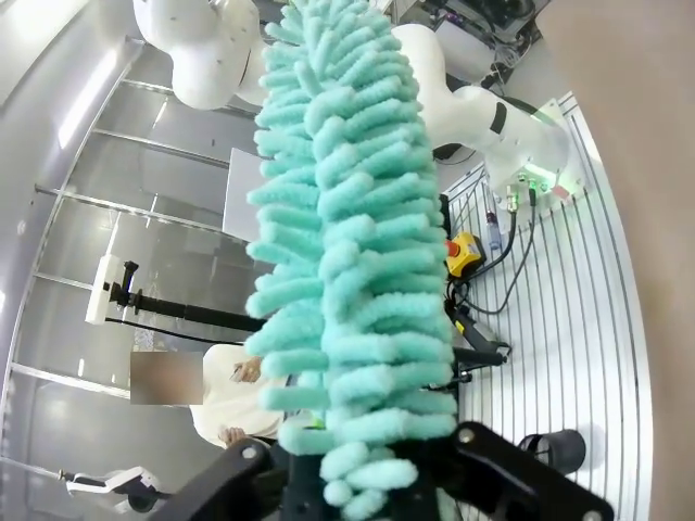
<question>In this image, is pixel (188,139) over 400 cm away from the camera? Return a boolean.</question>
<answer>false</answer>
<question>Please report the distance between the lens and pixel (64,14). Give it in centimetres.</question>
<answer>It's roughly 149.8 cm from the lens.</answer>
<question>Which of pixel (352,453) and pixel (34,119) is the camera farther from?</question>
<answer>It's pixel (34,119).</answer>
